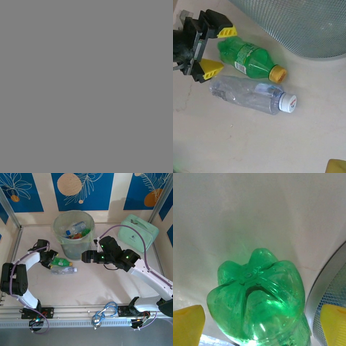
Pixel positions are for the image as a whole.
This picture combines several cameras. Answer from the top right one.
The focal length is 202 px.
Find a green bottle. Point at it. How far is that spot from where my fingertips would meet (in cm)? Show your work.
Where the fingertips would meet: pixel (237, 168), depth ~ 9.4 cm
Green bottle: pixel (248, 58), depth ~ 36.9 cm
Forward = object depth - fingertip depth = 36.9 - 9.4 = 27.5 cm
Right of the fingertips ~ 2.4 cm
Down from the fingertips ~ -10.4 cm
Straight-line distance = sqrt(forward**2 + right**2 + down**2) = sqrt(27.5**2 + 2.4**2 + (-10.4)**2) = 29.5 cm
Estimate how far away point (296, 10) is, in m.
0.204
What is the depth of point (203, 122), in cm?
48.2
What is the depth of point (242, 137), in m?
0.413
